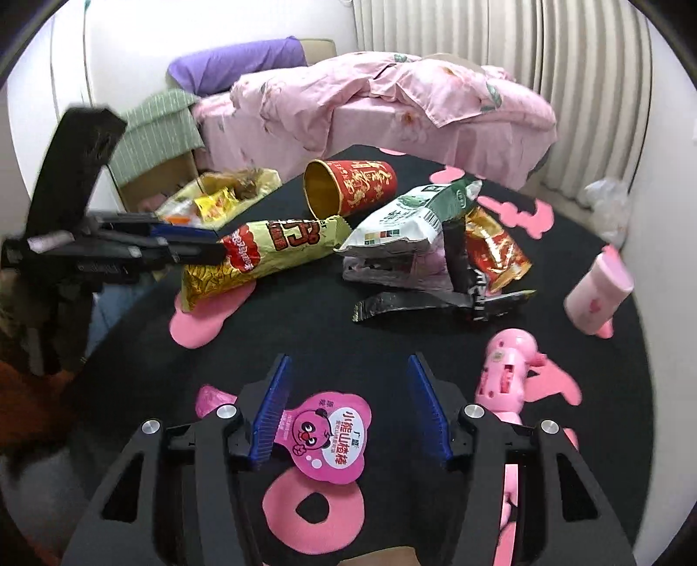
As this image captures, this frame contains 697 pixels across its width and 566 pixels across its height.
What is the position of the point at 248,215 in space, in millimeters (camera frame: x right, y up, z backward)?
(-119, 93, -296)

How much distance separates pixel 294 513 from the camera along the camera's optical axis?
11.1 centimetres

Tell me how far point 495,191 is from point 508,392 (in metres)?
0.338

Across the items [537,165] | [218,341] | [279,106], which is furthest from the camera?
[537,165]

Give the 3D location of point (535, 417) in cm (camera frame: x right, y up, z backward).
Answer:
(13.3, -8.9, -14.4)

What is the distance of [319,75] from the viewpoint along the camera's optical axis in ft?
1.816

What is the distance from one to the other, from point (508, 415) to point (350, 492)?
0.325 feet

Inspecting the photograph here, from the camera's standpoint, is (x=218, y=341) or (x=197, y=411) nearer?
(x=197, y=411)

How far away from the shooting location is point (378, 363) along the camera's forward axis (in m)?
0.176

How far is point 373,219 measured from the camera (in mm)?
220

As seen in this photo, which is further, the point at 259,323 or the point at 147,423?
the point at 259,323

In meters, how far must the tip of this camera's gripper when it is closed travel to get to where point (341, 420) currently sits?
0.032

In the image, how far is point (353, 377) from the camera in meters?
0.170

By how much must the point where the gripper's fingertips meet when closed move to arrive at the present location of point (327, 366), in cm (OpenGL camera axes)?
(-1.5, -1.2, -4.6)

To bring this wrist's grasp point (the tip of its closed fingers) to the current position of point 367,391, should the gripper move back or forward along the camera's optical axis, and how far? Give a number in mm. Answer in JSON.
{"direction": "forward", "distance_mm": 35}

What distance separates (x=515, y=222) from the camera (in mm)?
301

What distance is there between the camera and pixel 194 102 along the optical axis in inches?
45.23

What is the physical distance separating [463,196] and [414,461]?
0.239 meters

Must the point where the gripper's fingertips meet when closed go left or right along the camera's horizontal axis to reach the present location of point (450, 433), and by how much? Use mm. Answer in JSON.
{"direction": "right", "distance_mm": 30}

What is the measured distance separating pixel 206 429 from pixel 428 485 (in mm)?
127

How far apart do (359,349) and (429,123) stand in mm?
483

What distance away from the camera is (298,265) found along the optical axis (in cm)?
23.7

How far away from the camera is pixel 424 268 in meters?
0.200

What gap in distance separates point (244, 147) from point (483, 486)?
1.304m

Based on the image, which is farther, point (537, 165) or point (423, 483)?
point (537, 165)

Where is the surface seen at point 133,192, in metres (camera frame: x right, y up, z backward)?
(-1.566, 0.733, -1.395)

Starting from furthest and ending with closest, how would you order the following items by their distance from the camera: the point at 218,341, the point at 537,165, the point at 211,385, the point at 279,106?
the point at 537,165 → the point at 279,106 → the point at 218,341 → the point at 211,385
